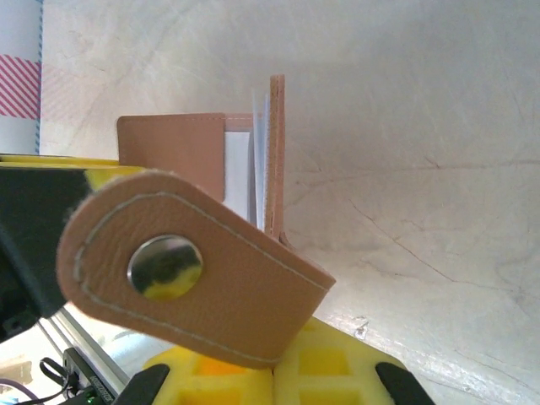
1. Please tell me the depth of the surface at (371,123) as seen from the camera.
~167 mm
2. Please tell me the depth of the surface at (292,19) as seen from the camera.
~194 mm
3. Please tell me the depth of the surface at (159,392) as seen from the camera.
~55 mm
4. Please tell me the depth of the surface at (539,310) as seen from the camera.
~127 mm
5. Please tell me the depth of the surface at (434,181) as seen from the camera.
~149 mm
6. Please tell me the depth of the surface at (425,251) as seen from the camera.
~153 mm
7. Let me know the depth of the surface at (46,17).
~442 mm
